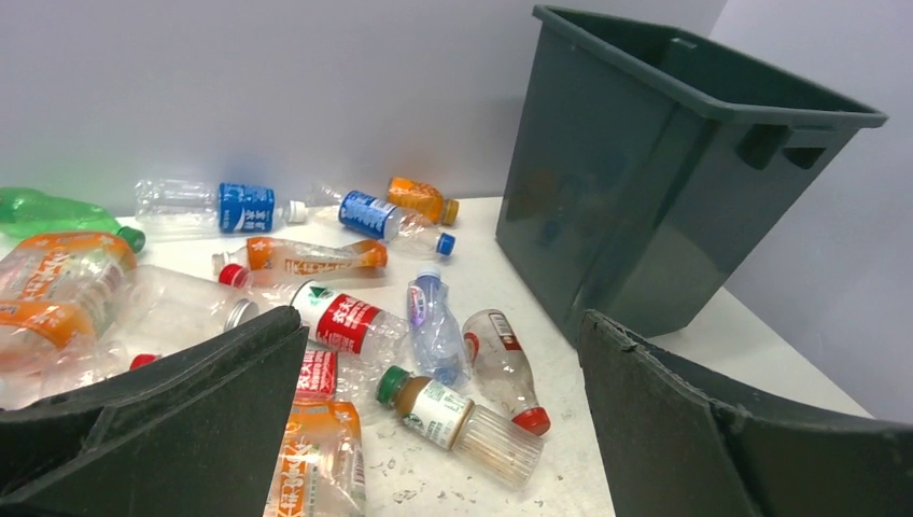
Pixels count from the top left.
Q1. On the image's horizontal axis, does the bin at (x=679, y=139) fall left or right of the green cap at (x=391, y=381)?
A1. right

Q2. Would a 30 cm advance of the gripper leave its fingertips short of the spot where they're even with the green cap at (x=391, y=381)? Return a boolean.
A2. false

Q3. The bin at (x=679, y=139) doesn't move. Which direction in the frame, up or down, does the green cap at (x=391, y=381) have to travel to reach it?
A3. up

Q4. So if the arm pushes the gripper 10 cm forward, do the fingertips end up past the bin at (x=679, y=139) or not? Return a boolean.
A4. false

